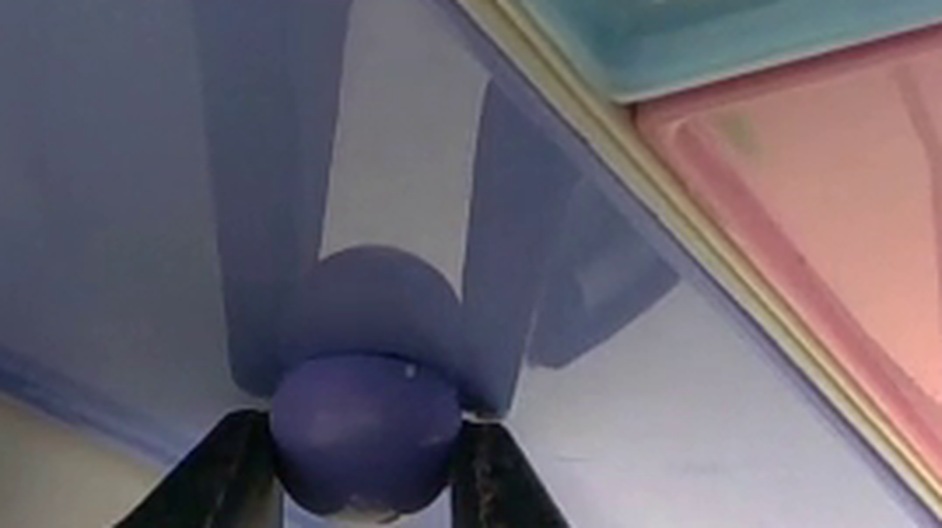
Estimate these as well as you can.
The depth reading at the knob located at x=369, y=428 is thirteen centimetres.
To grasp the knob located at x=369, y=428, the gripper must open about two centimetres.
